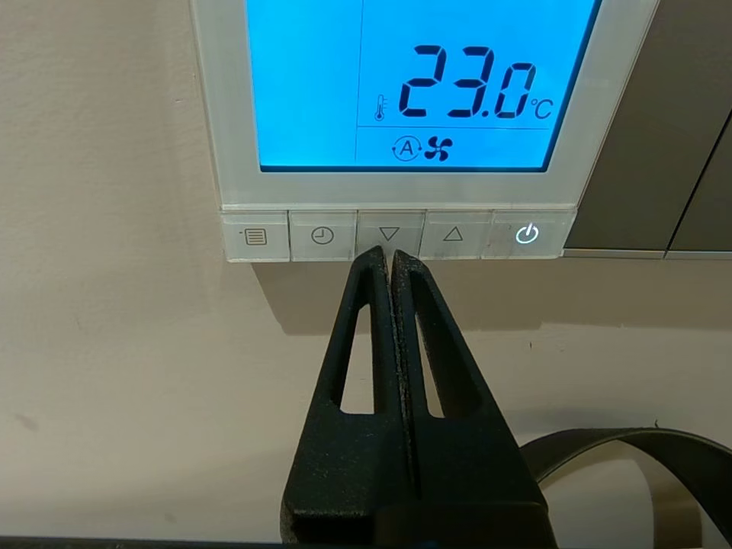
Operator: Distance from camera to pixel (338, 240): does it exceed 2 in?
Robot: Yes.
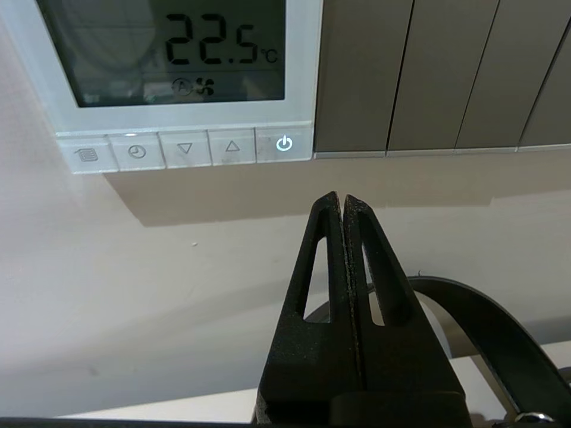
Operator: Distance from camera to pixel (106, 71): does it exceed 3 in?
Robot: Yes.
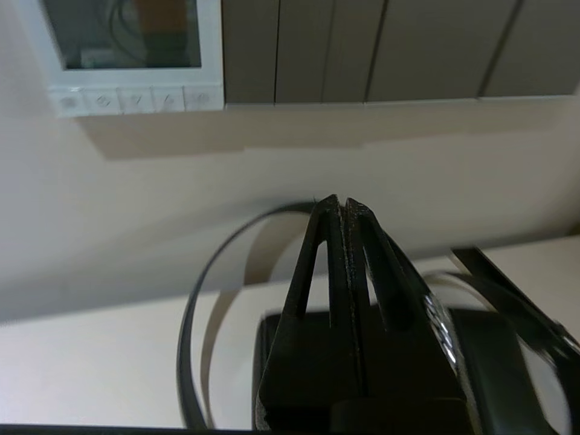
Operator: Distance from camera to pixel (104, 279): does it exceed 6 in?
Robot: Yes.
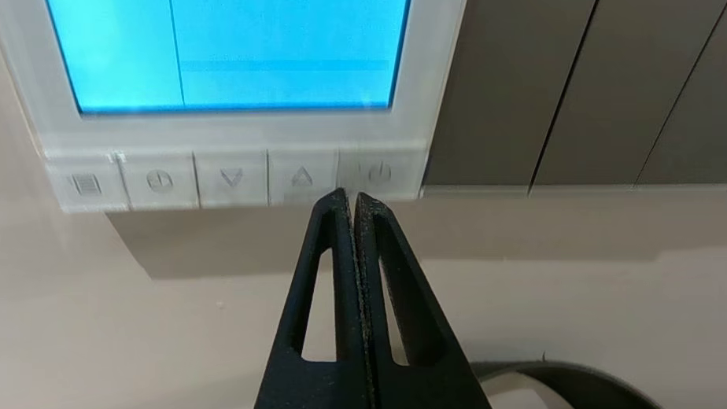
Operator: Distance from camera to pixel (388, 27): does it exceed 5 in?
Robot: No.
